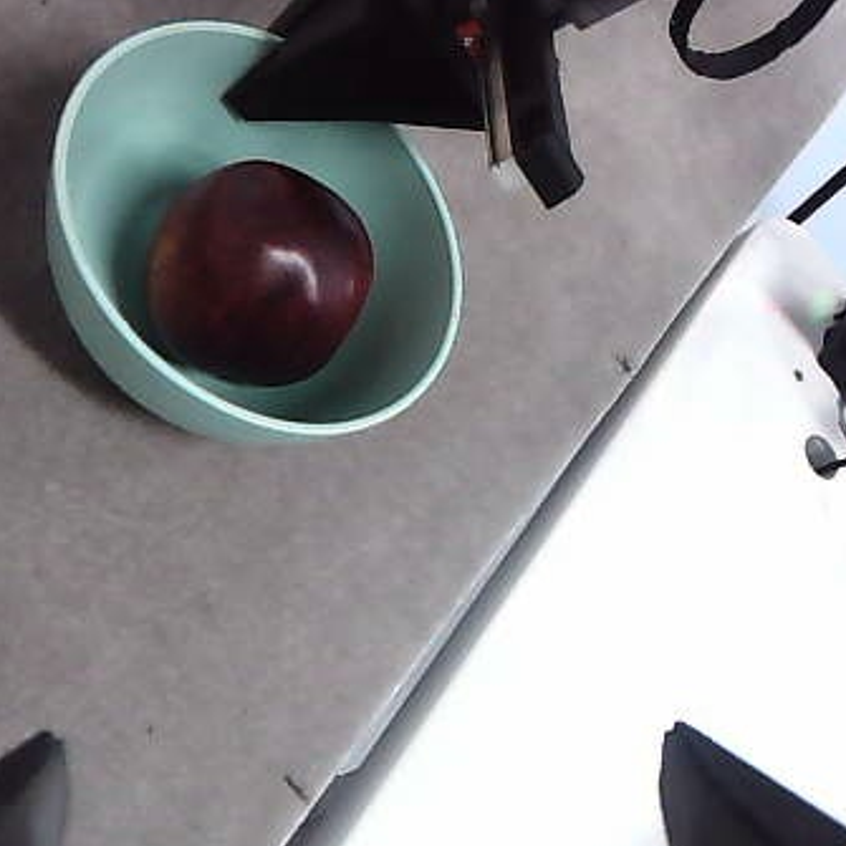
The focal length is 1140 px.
### Give the sideways, vertical and forward/back distances from the fingertips to the teal bowl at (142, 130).
66 millimetres left / 51 millimetres up / 239 millimetres forward

### Gripper pointing at the dark maroon plum with under 20 millimetres of offset from its axis? True or false?
false

### How deep is the dark maroon plum relative to the fingertips, in the gripper's pointing direction?
about 197 millimetres

